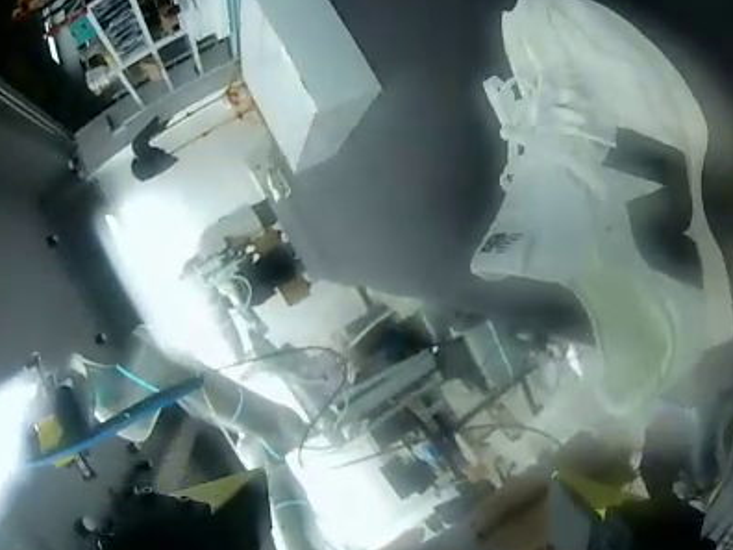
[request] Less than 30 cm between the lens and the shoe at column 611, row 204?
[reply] Yes.
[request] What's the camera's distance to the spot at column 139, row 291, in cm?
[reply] 424 cm.
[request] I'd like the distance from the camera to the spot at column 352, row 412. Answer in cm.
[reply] 220 cm.
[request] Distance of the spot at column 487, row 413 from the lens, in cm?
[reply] 316 cm.
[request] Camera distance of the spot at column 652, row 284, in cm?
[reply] 17 cm.
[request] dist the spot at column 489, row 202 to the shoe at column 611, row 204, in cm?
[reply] 27 cm.
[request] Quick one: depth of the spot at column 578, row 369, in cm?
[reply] 168 cm.
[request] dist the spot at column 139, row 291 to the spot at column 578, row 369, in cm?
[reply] 462 cm.
